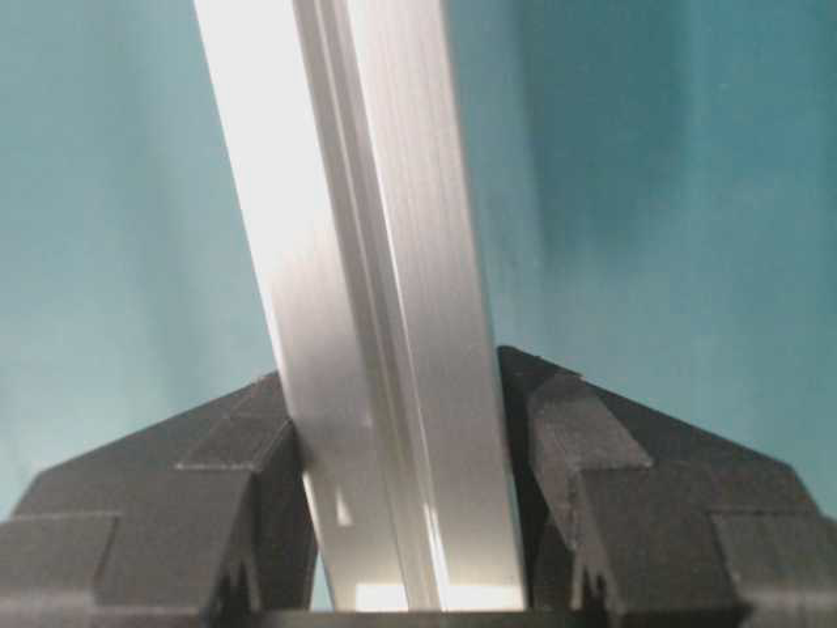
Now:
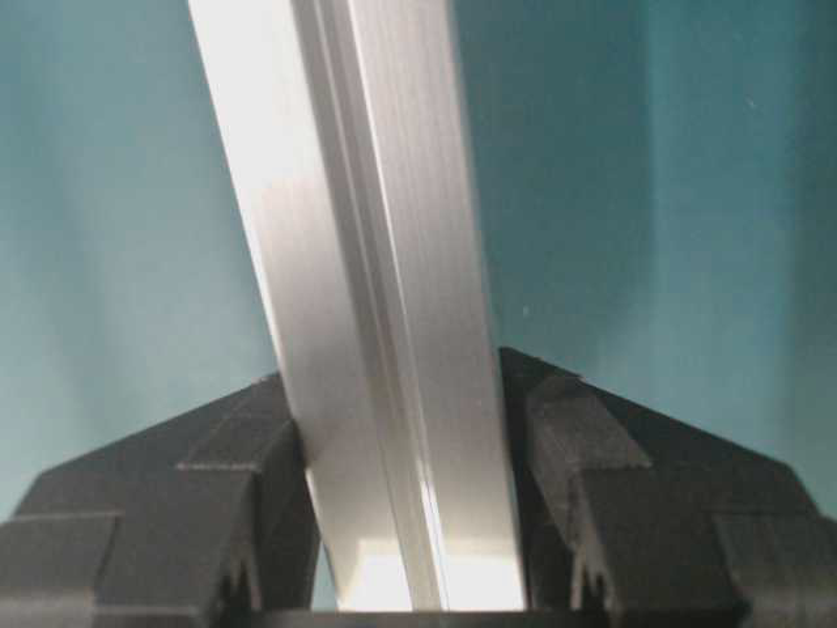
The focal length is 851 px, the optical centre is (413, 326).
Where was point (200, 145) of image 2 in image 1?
hidden
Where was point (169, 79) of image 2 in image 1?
hidden
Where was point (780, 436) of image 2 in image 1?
[754, 366]
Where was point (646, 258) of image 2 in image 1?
[635, 204]
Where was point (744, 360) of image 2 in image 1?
[720, 295]
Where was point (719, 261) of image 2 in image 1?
[695, 207]
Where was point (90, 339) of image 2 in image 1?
[179, 271]
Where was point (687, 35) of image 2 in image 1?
[661, 20]
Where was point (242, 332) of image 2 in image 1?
hidden
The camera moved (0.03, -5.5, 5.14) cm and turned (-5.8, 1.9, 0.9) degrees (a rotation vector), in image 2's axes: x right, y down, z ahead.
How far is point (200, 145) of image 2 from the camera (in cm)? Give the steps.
Match in image 1: hidden, so can't triangulate
Estimated depth: about 23.1 cm
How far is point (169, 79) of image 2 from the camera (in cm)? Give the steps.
Match in image 1: hidden, so can't triangulate
Estimated depth: about 22.3 cm
